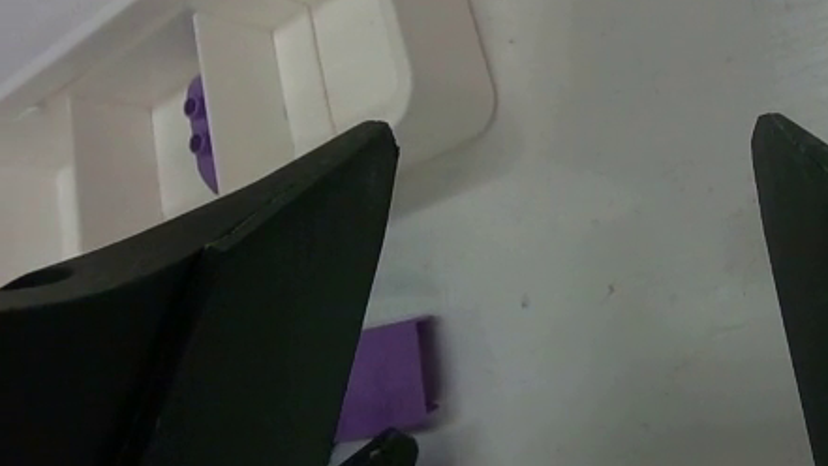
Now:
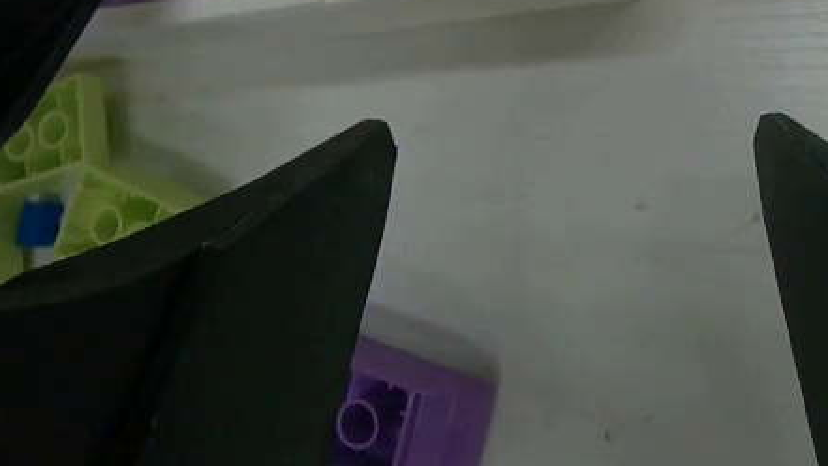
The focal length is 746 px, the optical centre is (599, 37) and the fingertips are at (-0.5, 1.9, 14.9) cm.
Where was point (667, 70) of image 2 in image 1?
[520, 183]
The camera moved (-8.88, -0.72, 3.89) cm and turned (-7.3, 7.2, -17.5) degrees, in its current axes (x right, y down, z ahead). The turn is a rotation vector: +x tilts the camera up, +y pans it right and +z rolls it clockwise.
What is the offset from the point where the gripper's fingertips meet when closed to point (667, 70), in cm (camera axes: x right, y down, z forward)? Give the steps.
In image 1: (520, 183)
Lens distortion: small
With the camera's turn undone = (520, 183) rotated by (7.3, -7.2, 17.5) degrees = (400, 45)
Disparity in x = 400 - 667 = -267 px
Pixels from centre = 400 - 599 = -199 px
Depth = (focal length × move right - pixels from centre × move ahead) / disparity = (746 × (-8.88) - (-199) × 3.89) / (-267) = (-6624.48 - (-774.11)) / (-267) = -5850.37 / (-267) = 21.9 cm
Right of the camera = (x - centre x) × depth / focal length = (667 - 599) × 21.9 / 746 = 2.0 cm
Down from the camera = (y - centre y) × depth / focal length = (70 - 37) × 21.9 / 746 = 1.0 cm
From the fingertips = (right, down, depth) - fingertips = (2.0, 1.0, 21.9) - (-0.5, 1.9, 14.9) = (2.5, -0.9, 7.0) cm
Between the fingers? no
